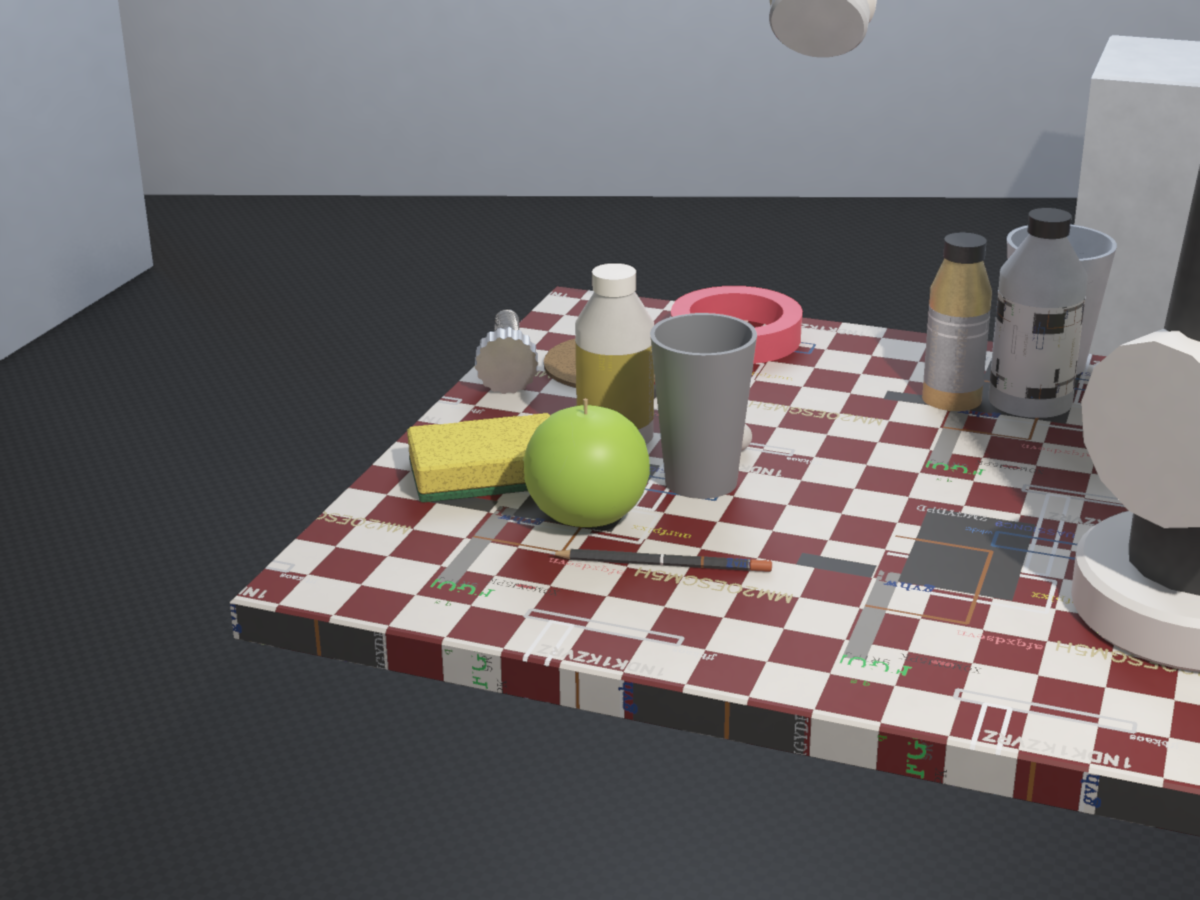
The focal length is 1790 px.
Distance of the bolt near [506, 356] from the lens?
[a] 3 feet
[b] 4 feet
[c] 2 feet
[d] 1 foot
[b] 4 feet
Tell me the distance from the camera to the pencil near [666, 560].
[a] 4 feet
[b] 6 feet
[a] 4 feet
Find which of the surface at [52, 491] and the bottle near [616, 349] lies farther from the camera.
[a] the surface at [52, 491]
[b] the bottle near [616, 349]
[a] the surface at [52, 491]
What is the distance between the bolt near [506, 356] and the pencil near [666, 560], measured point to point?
1 foot.
